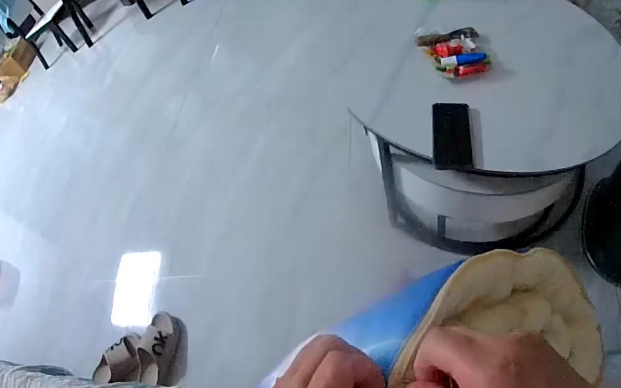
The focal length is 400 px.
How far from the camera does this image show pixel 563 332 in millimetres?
328

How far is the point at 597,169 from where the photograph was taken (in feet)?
3.138

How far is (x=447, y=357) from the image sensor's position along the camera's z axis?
0.185 metres

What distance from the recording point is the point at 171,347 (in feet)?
3.692

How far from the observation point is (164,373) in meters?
1.091

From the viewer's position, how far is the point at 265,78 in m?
1.779

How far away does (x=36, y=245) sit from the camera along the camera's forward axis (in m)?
2.117

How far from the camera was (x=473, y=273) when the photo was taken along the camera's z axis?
282mm

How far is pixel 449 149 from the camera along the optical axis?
0.719 m
